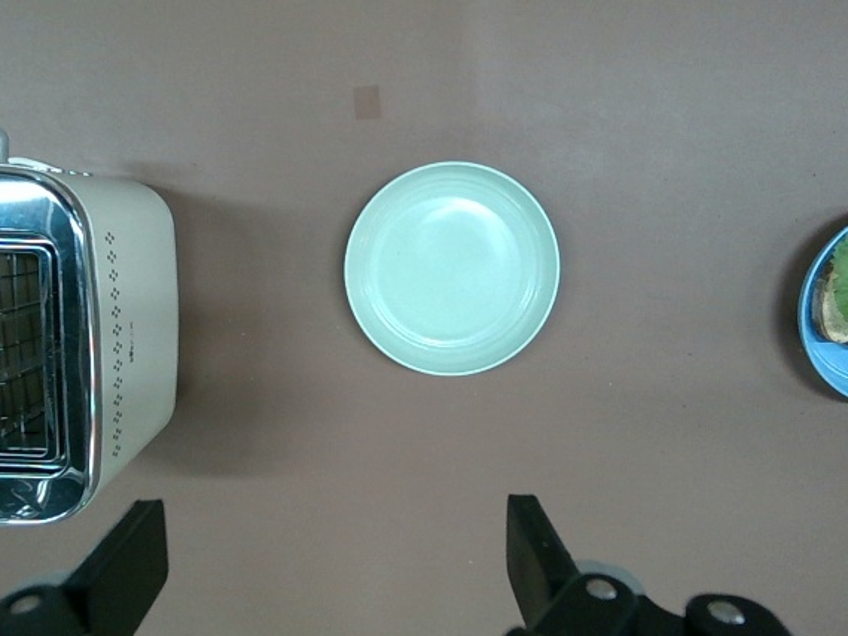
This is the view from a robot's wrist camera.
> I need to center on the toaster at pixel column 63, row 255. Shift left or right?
left
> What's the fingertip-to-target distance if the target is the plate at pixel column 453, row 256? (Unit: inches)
roughly 15.9 in
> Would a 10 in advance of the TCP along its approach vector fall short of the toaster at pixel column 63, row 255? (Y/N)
N
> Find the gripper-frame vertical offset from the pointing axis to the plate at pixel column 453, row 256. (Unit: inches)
2.4 in up
